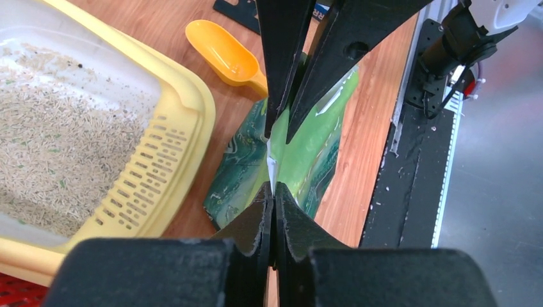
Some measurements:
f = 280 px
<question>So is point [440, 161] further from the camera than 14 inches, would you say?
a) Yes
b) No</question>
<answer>a</answer>
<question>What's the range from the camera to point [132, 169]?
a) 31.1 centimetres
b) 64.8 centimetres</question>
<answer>a</answer>
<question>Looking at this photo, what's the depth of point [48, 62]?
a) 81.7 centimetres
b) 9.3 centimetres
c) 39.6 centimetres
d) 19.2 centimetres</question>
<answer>c</answer>
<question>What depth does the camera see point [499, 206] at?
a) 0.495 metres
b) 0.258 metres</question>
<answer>a</answer>
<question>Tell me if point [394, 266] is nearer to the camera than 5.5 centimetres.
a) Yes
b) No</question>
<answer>a</answer>
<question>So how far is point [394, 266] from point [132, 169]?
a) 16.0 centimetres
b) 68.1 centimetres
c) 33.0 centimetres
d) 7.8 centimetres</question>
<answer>c</answer>
